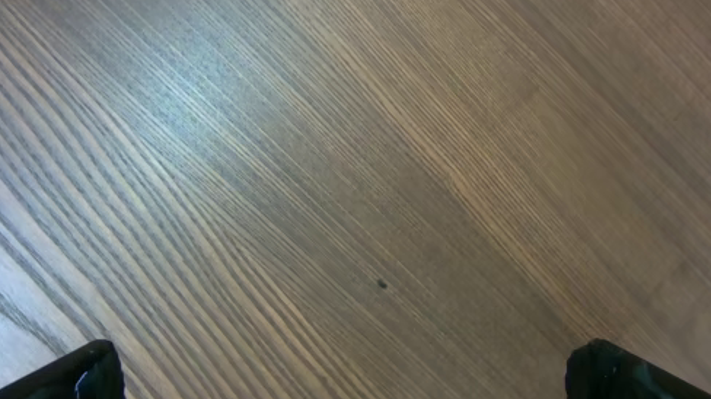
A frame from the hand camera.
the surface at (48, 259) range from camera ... 0.26 m
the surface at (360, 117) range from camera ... 0.30 m
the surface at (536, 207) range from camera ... 0.32 m
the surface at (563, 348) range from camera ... 0.31 m
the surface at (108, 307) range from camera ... 0.26 m
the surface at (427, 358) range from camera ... 0.29 m
